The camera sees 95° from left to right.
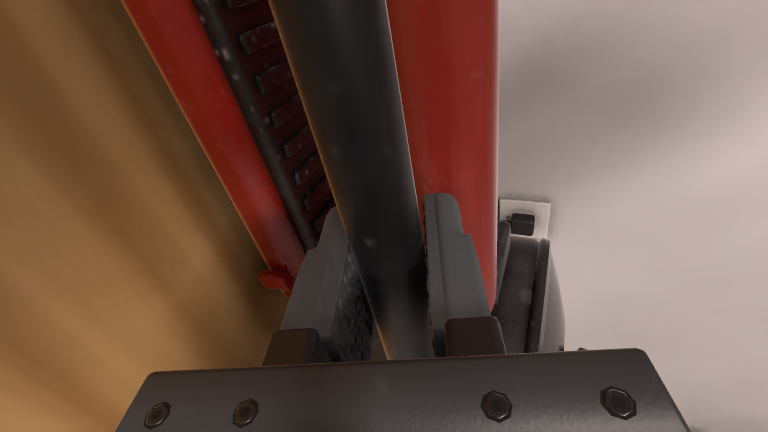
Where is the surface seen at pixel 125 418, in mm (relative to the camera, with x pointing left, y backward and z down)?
(48, -66, 38)

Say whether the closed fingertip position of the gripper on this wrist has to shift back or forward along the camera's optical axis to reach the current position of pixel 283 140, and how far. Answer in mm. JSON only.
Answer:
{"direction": "forward", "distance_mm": 59}

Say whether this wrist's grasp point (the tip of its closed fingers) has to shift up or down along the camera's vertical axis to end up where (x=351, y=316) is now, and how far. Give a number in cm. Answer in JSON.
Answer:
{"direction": "down", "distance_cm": 2.0}

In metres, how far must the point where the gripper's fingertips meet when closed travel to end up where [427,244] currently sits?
0.033

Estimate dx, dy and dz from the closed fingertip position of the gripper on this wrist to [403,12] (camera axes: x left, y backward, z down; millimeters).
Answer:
(-1, 17, -75)

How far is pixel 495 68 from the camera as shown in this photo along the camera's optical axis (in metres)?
0.131

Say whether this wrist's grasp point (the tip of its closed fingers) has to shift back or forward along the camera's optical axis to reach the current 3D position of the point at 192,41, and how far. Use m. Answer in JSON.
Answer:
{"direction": "forward", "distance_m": 0.019}

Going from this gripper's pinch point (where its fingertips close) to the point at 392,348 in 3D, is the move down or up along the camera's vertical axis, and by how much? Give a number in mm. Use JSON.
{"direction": "down", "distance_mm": 38}

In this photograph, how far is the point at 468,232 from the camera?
167 millimetres

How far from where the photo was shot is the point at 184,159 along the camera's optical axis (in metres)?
0.199

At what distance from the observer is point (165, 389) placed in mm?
69

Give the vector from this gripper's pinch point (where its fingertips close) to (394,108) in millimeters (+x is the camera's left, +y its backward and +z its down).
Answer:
(3, 56, -32)

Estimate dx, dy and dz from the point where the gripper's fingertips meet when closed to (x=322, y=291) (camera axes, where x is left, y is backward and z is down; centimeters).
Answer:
(2.1, 4.0, 1.1)

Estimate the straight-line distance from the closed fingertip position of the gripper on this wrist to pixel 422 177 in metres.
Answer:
0.035

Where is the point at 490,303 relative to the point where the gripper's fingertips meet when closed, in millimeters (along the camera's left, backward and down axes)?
(-57, -75, 43)

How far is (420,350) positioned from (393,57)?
0.096 m

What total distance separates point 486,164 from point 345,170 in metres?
0.087

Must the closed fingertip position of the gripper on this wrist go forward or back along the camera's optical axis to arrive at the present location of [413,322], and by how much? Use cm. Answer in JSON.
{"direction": "back", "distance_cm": 1.8}

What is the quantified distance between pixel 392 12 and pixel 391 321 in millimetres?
101

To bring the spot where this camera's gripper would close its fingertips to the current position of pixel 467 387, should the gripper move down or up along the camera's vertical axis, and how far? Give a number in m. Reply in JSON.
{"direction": "down", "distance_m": 0.020}
